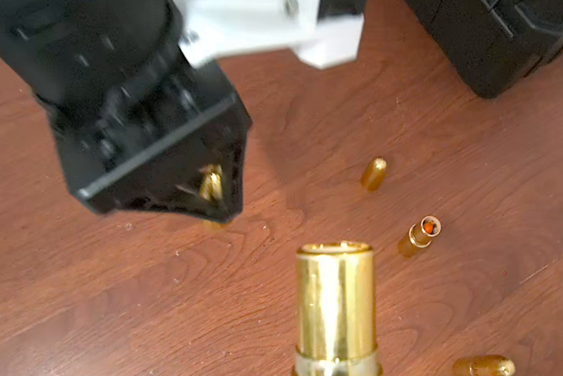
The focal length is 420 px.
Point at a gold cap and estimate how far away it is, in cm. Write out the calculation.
Position in the image: (335, 269)
Edge pixels: (298, 300), (373, 300)
Apparent size = 373 − 298 = 75 px
True size ≈ 1.5 cm
Depth = focal length × true size / apparent size = 420 × 1.5 / 75 = 8.4 cm
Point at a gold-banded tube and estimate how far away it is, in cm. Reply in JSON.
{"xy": [338, 373], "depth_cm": 8.0}
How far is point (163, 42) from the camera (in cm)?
15.5
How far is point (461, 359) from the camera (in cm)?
35.1
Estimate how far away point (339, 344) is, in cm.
8.0
